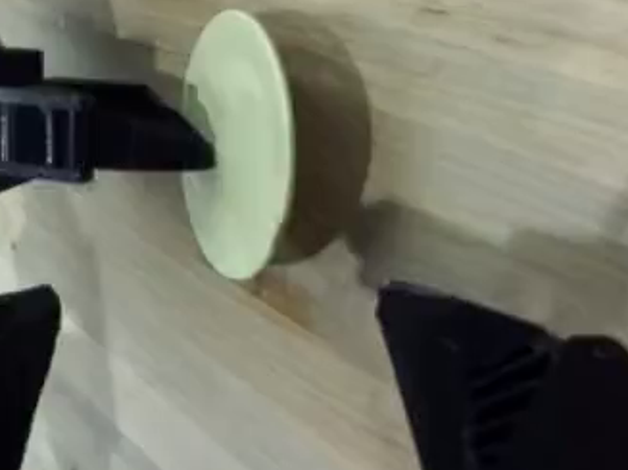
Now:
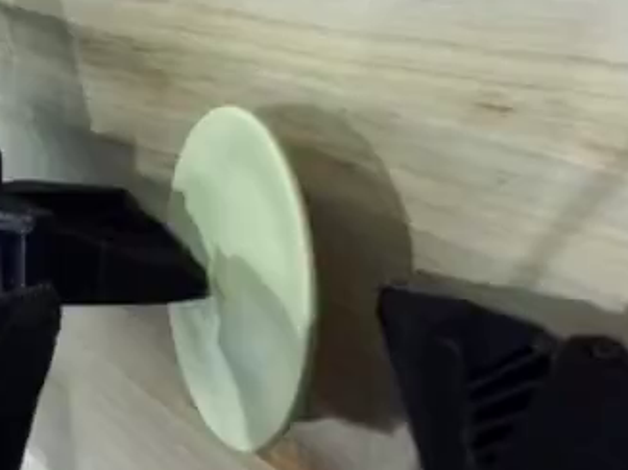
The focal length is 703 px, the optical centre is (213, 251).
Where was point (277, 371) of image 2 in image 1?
[265, 214]
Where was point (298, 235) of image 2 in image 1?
[282, 106]
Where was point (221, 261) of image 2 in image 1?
[225, 139]
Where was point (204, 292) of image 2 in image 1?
[211, 163]
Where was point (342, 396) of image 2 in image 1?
[317, 241]
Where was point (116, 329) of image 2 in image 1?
[138, 202]
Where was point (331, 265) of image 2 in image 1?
[310, 139]
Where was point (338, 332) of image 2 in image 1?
[315, 192]
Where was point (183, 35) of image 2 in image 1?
out of view
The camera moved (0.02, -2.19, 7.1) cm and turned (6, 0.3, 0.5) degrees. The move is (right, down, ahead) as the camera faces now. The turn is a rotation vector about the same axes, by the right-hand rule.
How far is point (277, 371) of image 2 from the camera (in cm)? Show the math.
In image 1: (265, 214)
Lens distortion: small
Corrected for the turn = (265, 214) rotated by (-6, -0.3, -0.5) degrees = (261, 287)
Disparity in y = 287 - 371 = -84 px
Pixels from centre = 287 - 251 = 36 px
Depth = (focal length · move down - pixels from centre · move ahead) / disparity = (703 · (-2.19) - 36 · 7.1) / (-84) = (-1539.57 - 255.6) / (-84) = -1795.17 / (-84) = 21.4 cm
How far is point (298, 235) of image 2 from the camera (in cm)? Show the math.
In image 1: (282, 106)
Lens distortion: small
Corrected for the turn = (282, 106) rotated by (-6, -0.3, -0.5) degrees = (276, 181)
Disparity in y = 181 - 235 = -54 px
Pixels from centre = 181 - 251 = -70 px
Depth = (focal length · move down - pixels from centre · move ahead) / disparity = (703 · (-2.19) - (-70) · 7.1) / (-54) = (-1539.57 - (-497)) / (-54) = -1042.57 / (-54) = 19.3 cm
